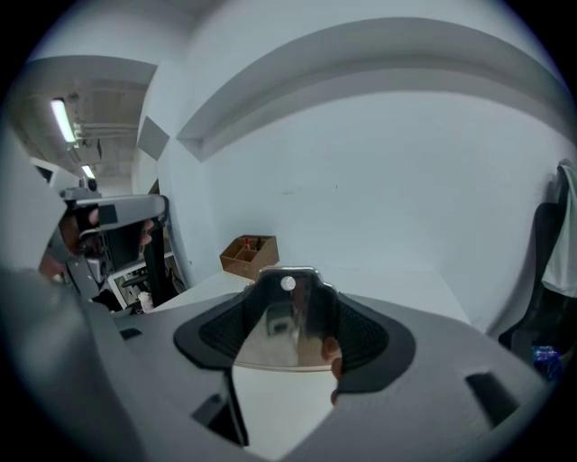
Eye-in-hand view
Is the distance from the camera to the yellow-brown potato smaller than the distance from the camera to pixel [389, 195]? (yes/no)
No yellow-brown potato in view.
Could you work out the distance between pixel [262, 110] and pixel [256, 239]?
536 mm.
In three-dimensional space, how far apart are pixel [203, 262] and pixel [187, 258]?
99 mm.
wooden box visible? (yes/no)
Yes.
